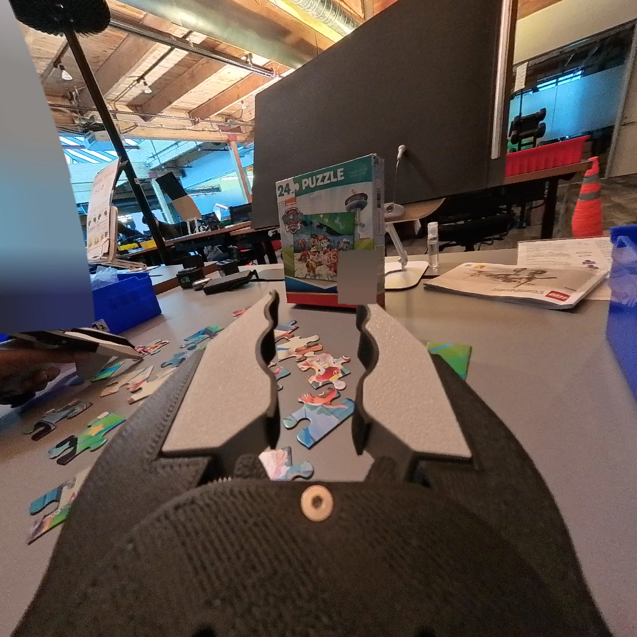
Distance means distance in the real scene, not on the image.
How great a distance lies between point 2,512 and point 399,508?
1.130 feet

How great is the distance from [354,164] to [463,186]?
15.0cm

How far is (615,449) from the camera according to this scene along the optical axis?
166 mm

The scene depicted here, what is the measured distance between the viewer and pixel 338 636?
0.04m

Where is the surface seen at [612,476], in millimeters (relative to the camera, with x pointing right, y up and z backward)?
(169, -91, -154)

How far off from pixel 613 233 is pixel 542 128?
14.346ft

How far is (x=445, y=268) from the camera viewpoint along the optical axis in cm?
52.9

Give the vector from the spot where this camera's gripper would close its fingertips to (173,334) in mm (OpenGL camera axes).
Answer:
(-274, -45, -352)

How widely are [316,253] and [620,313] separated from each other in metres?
0.35

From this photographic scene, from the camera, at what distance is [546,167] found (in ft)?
4.27

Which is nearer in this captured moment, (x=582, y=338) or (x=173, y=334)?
(x=582, y=338)

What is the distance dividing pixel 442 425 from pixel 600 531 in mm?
150

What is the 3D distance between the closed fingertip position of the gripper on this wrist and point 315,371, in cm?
17.1

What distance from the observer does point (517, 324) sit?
307mm

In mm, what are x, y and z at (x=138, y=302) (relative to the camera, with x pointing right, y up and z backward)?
(-405, 35, -601)

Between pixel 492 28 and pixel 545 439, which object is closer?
pixel 545 439

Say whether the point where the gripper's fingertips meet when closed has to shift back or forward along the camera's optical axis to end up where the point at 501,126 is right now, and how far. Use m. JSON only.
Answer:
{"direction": "forward", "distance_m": 0.178}

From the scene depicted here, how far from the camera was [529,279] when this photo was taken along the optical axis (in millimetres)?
385

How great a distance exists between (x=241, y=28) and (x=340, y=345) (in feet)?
13.44

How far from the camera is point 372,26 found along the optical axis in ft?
1.36

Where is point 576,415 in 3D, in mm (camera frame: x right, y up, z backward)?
(185, -70, -192)

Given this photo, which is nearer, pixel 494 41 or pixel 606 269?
pixel 494 41

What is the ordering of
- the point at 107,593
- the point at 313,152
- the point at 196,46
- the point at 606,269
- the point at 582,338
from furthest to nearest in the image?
1. the point at 196,46
2. the point at 313,152
3. the point at 606,269
4. the point at 582,338
5. the point at 107,593

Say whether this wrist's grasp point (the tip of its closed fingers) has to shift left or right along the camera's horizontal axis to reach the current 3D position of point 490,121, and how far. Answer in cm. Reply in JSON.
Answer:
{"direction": "right", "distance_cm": 21.5}

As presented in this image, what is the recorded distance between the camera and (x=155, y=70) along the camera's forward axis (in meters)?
4.53

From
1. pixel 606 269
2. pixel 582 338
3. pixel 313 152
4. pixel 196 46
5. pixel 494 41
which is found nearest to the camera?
pixel 582 338

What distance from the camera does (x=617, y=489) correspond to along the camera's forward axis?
14.7 cm
